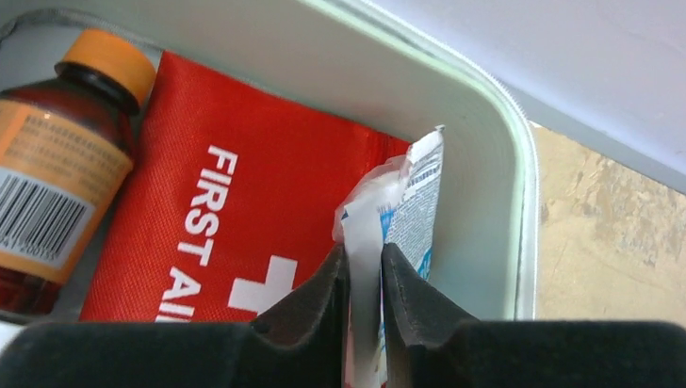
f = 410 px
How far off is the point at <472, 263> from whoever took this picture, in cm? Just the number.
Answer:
18.1
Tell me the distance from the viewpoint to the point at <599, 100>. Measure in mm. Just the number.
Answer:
327
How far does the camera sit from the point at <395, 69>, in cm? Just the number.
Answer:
17.5
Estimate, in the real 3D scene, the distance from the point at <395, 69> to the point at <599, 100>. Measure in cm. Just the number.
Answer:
24.5
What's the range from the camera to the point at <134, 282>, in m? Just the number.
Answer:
0.155
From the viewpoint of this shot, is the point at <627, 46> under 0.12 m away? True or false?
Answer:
false
